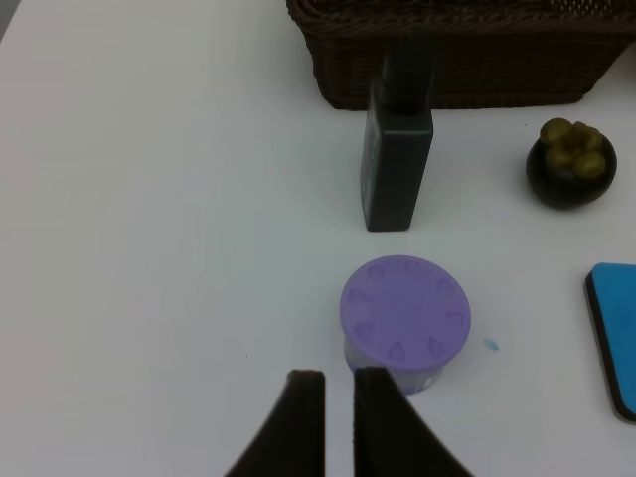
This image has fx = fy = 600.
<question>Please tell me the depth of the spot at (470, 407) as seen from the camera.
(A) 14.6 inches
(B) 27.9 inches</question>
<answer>(A)</answer>
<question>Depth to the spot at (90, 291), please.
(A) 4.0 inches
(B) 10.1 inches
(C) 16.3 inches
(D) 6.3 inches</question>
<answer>(C)</answer>
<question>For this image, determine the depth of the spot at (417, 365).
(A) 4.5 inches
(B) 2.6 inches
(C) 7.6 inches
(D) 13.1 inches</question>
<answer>(D)</answer>
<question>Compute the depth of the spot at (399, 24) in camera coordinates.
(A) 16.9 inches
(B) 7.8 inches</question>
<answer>(A)</answer>
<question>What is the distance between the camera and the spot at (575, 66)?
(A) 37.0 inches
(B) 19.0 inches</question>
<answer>(B)</answer>
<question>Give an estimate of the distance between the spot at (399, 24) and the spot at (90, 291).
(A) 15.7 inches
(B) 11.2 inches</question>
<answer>(B)</answer>
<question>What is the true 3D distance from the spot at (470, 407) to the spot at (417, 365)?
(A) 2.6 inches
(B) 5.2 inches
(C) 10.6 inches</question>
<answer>(A)</answer>
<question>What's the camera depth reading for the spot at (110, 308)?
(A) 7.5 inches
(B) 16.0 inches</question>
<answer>(B)</answer>
